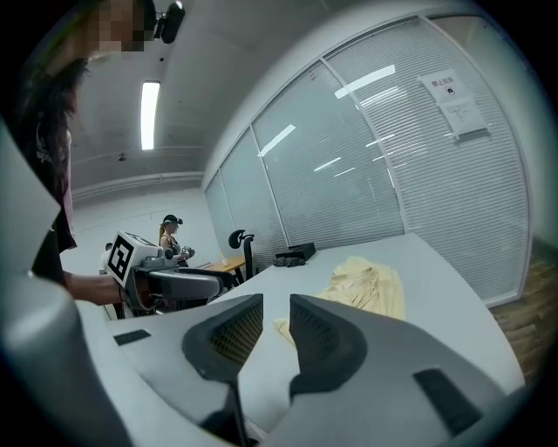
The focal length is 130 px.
Q: What's the distance from my viewpoint to the surface at 336,169?
[a] 560 mm [b] 913 mm
A: b
Q: From this vantage point, how far off is the pants at 370,284?
[a] 180 mm [b] 335 mm
A: b
Q: Of the two, the surface at 378,118 and the surface at 350,302, which is closest to the camera?
[a] the surface at 378,118 [b] the surface at 350,302
A: b
Q: the depth at the surface at 203,187?
[a] 5836 mm [b] 26262 mm [c] 12380 mm [d] 2751 mm
A: d
Q: Distance from the pants at 370,284 to the surface at 350,302?
[a] 92 mm [b] 189 mm
A: a
Q: Depth reading at the surface at 292,203?
[a] 1264 mm [b] 474 mm [c] 774 mm
A: a
Q: which is deeper the surface at 221,298 or the surface at 395,234
[a] the surface at 221,298 [b] the surface at 395,234
A: b
Q: So how far is the surface at 378,118 from the surface at 221,298?
[a] 1488 mm [b] 2413 mm
A: a
